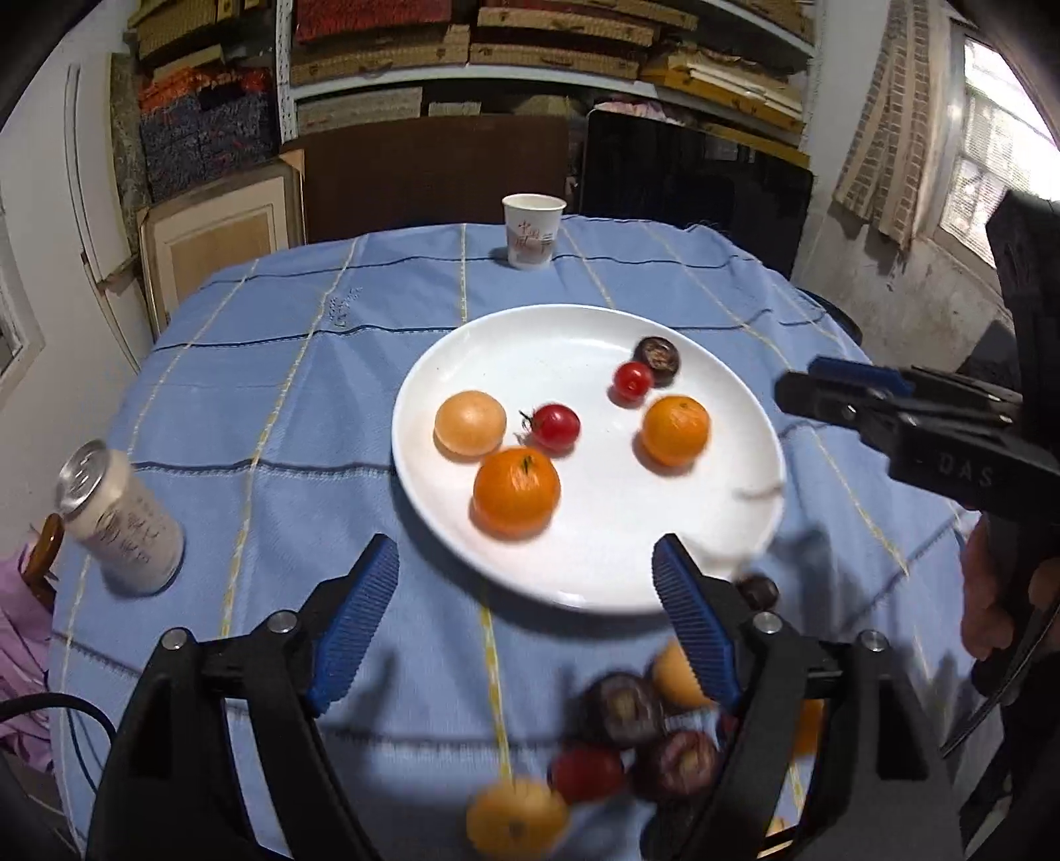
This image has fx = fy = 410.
Is it correct to say that the large orange mandarin at (517, 482) sits farther from the camera than the paper cup at (531, 216)?
Options: yes | no
Answer: no
In a depth visualization where nearer surfaces are drawn brighter, which would appear darker, the large orange mandarin at (517, 482) or the paper cup at (531, 216)?
Options: the large orange mandarin | the paper cup
Answer: the paper cup
Two boxes are each made to snugly fit one item, the white plate at (531, 357) or the paper cup at (531, 216). Which box is made for the white plate at (531, 357), the smaller box or the bigger box?
Options: the bigger box | the smaller box
Answer: the bigger box
